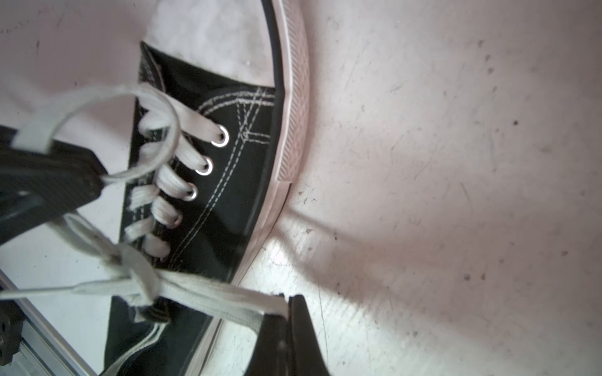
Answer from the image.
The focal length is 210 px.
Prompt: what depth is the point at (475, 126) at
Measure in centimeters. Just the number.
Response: 9.0

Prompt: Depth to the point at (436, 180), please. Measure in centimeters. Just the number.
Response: 9.6

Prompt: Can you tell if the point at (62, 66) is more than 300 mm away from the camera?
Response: no

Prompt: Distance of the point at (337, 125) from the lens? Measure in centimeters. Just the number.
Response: 10.6

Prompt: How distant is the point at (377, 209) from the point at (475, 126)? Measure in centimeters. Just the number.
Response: 5.2

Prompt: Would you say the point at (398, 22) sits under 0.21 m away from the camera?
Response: yes

